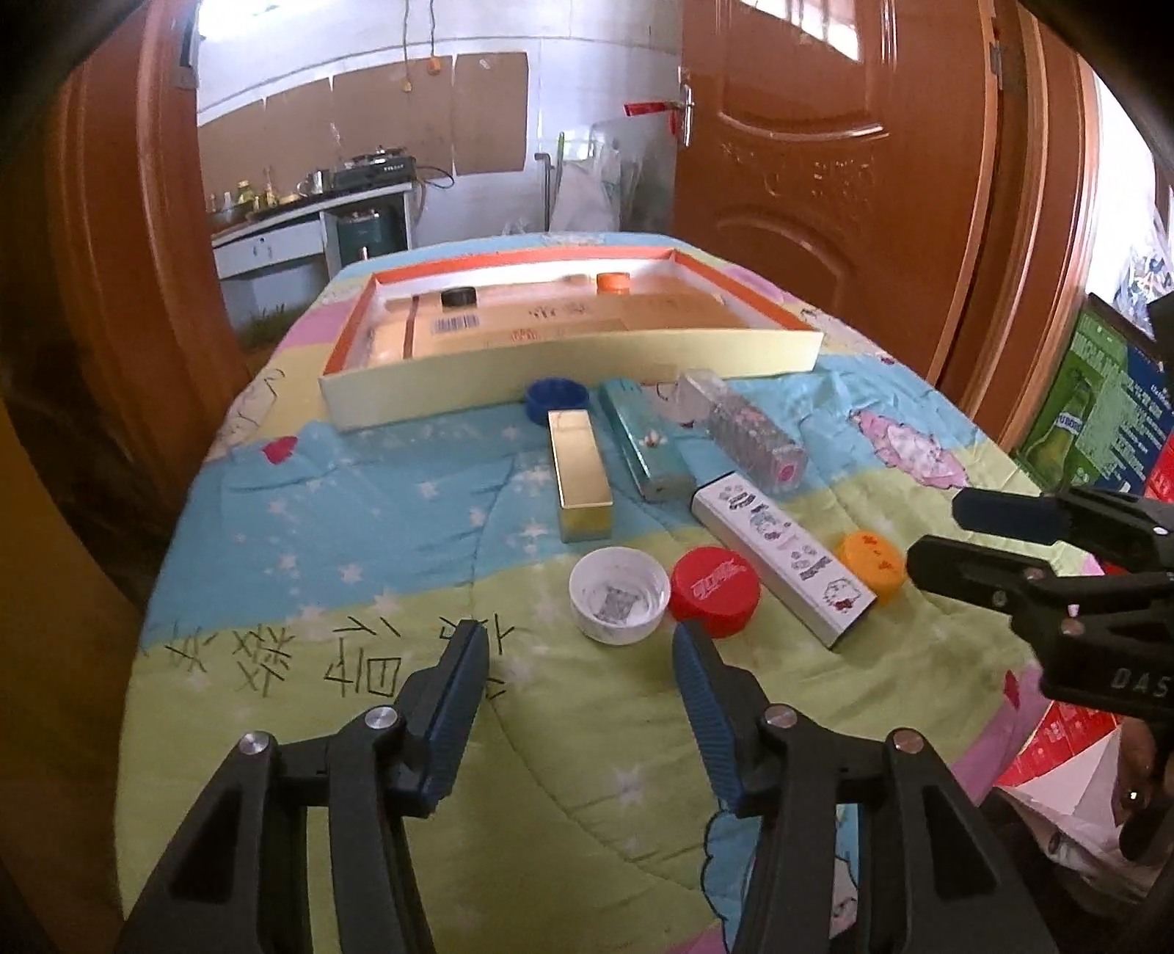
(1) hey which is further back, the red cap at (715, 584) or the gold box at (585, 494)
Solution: the gold box
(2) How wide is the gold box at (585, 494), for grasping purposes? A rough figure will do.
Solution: 2 cm
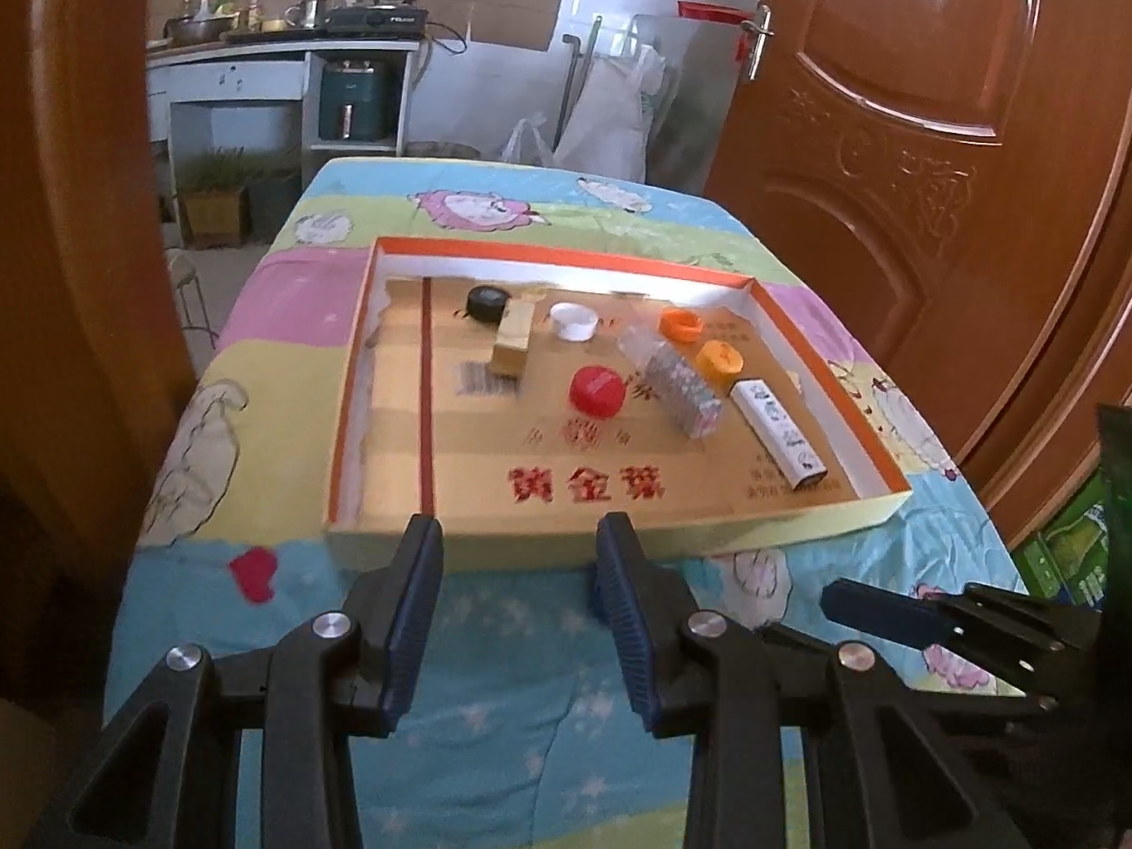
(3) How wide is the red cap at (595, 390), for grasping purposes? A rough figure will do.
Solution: 3 cm
